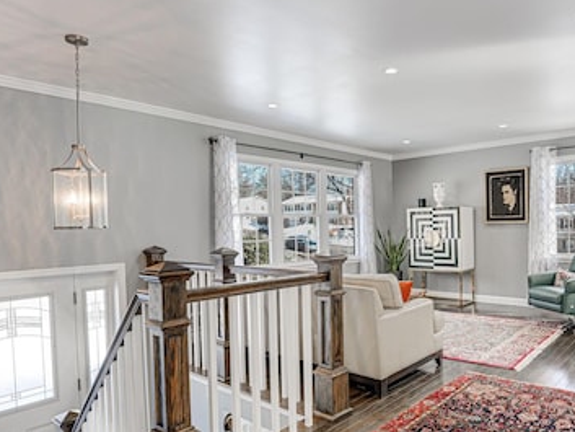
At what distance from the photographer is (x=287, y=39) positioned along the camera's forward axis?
3.09 metres

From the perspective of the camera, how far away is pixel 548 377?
3198mm

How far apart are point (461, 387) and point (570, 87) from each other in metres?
2.94

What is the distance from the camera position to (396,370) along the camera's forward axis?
10.6 feet

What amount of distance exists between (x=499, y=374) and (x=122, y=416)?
9.26 ft

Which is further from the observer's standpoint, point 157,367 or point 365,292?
point 365,292

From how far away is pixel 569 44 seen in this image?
2848mm

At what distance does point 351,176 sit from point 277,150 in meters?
1.64

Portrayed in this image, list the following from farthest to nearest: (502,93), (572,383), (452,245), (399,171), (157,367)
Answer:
(399,171) → (452,245) → (502,93) → (572,383) → (157,367)

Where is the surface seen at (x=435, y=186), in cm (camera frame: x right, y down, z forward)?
(248, -48, 688)

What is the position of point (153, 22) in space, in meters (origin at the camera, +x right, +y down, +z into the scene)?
(-0.77, -1.18, 2.95)

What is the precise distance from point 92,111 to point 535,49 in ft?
13.0

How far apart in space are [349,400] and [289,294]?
3.13ft

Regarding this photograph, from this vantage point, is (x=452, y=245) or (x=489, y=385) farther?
(x=452, y=245)

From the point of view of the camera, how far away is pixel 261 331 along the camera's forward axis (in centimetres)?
269

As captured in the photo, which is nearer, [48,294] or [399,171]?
[48,294]

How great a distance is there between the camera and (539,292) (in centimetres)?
469

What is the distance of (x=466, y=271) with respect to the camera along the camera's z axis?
6659 millimetres

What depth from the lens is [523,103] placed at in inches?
170

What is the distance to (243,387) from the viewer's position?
336 centimetres

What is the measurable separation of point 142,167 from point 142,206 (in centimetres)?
40

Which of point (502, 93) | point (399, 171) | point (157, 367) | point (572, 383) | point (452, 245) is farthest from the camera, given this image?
point (399, 171)

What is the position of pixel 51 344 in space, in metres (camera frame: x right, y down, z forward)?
(-2.01, 1.16, 4.27)
